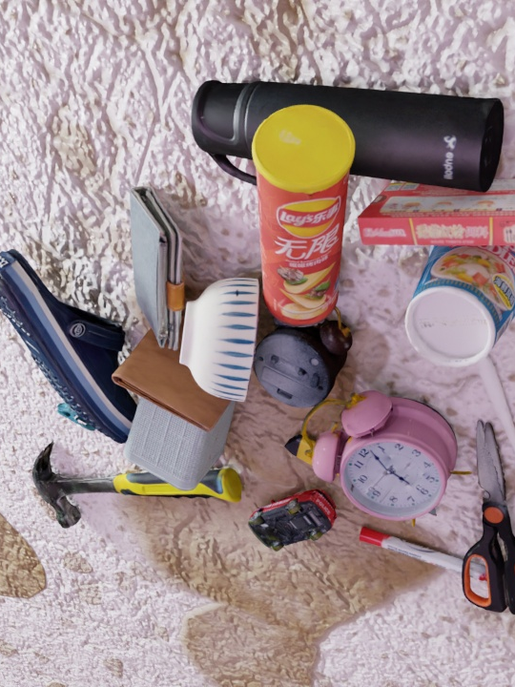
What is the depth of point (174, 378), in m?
0.87
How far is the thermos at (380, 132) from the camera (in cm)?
69.5
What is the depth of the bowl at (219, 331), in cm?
81.7
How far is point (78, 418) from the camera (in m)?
1.07
